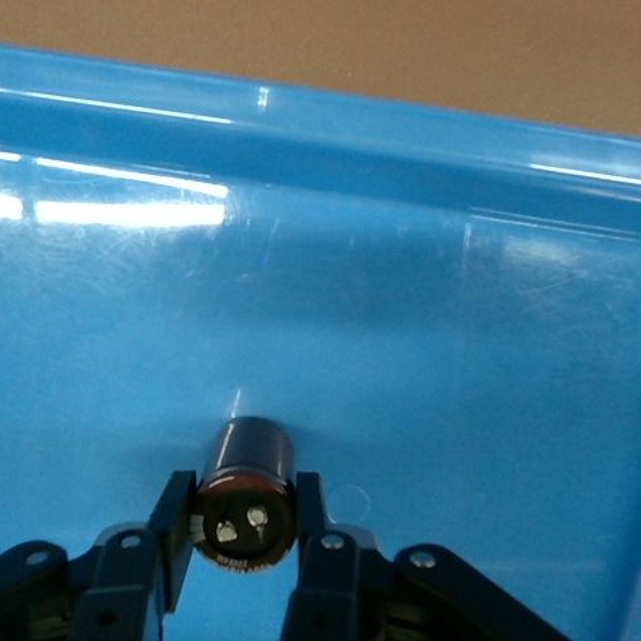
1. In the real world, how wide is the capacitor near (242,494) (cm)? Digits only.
2.7
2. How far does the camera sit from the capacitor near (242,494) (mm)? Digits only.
139
